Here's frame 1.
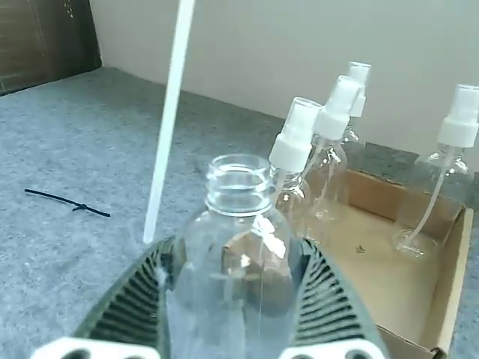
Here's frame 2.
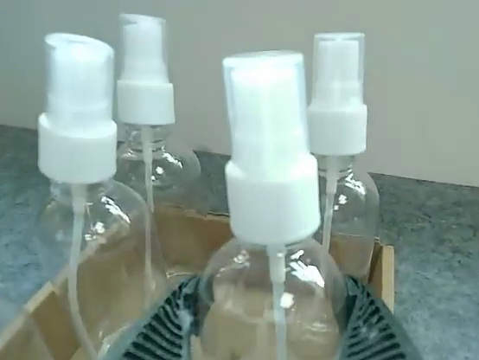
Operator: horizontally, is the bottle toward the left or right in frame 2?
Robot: right
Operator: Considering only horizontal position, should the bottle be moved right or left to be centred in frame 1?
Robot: left
